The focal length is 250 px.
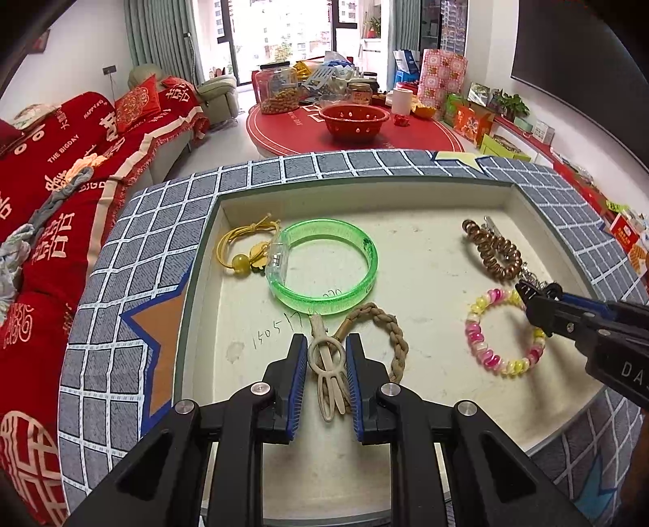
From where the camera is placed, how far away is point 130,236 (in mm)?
217

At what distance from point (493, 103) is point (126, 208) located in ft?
8.739

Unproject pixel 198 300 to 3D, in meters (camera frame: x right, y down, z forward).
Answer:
(-0.077, 0.014, 0.136)

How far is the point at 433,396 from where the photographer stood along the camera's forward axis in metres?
0.118

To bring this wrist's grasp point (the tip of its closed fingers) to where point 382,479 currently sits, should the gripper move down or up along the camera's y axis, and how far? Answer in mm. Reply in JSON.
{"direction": "down", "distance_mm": 67}

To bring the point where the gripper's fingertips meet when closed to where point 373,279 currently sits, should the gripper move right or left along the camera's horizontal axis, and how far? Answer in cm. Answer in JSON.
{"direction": "right", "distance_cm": 2.9}

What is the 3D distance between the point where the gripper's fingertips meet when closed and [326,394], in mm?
28

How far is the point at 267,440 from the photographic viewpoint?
0.067 metres

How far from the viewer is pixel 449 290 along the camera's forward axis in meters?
0.159

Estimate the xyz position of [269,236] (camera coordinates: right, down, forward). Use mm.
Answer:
(-47, -32, 195)

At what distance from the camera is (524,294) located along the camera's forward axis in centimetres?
13.1

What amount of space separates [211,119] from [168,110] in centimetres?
61.3

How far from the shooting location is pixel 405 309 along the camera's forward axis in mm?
152

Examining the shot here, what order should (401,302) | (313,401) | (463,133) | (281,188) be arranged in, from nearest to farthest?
(313,401)
(401,302)
(281,188)
(463,133)

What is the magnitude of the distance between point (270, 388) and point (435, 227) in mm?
182

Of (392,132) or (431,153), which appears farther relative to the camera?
(392,132)

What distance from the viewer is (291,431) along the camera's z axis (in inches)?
2.68

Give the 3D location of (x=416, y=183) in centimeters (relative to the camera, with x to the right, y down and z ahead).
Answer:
(7.6, -8.1, 19.4)

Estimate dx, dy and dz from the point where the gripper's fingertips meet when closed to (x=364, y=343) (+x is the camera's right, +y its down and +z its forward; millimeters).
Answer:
(21, 3, 8)

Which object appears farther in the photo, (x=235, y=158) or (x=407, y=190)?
(x=235, y=158)

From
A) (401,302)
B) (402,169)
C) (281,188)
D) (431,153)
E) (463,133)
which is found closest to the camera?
(401,302)

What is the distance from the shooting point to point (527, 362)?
0.116m

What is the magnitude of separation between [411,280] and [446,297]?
0.027 m

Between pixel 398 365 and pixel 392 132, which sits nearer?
pixel 398 365

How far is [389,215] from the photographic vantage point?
20.7 centimetres

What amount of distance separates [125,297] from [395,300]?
8.71 inches

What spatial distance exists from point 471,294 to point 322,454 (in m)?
0.140
